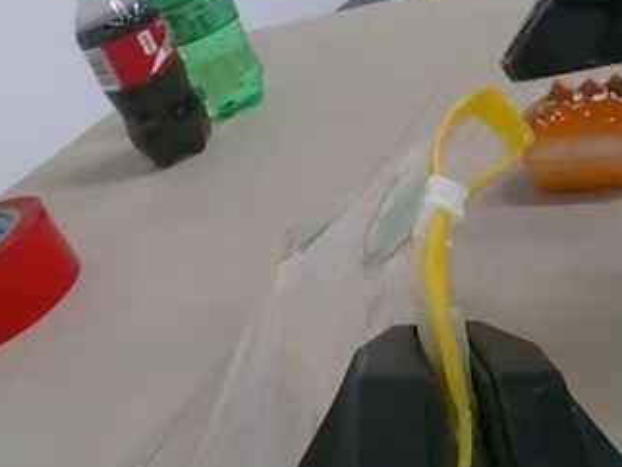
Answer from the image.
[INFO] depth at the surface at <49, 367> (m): 0.39
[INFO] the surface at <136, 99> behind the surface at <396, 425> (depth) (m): 0.47
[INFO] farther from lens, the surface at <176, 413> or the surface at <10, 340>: surface at <10, 340>
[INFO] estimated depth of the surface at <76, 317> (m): 0.43
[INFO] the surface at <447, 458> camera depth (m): 0.07
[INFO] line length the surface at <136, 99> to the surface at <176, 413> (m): 0.29
